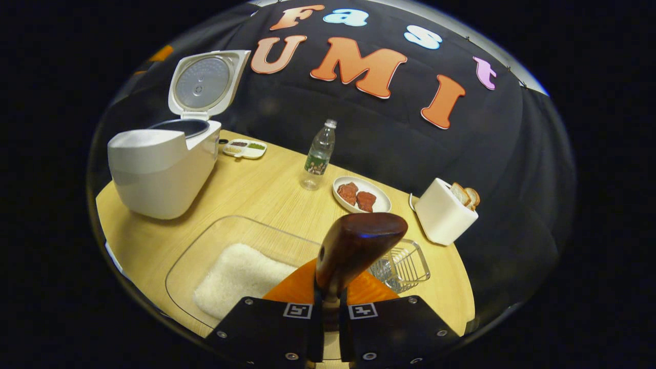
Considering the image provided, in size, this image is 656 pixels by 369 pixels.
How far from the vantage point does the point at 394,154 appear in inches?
26.92

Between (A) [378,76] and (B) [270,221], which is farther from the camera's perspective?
(A) [378,76]

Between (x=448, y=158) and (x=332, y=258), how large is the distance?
2.686 feet

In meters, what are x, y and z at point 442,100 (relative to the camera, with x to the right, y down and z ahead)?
(0.503, -0.442, 0.499)

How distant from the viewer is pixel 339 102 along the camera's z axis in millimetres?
612

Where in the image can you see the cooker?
(164, 164)

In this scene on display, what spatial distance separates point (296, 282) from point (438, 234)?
0.455 meters

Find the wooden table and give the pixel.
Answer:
(257, 195)

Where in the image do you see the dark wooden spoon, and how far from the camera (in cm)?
(358, 246), 6.2 cm

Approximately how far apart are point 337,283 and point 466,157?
0.878m

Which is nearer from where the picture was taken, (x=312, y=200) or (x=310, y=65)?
(x=312, y=200)

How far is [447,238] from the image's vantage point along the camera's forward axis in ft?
1.252

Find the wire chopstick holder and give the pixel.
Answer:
(407, 261)

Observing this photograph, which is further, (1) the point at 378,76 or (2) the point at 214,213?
(1) the point at 378,76

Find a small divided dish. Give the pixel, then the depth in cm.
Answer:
[244,148], 55.7 cm

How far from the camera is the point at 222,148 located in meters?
0.518

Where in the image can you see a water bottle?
(319, 154)

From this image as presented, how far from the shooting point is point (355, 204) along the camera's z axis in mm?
458

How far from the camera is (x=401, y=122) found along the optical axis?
60.5 cm

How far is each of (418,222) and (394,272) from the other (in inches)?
15.00

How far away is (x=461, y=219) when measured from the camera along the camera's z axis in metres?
0.342

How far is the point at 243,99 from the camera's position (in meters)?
0.651

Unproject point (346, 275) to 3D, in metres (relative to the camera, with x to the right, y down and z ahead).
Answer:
(0.009, 0.052, 0.074)
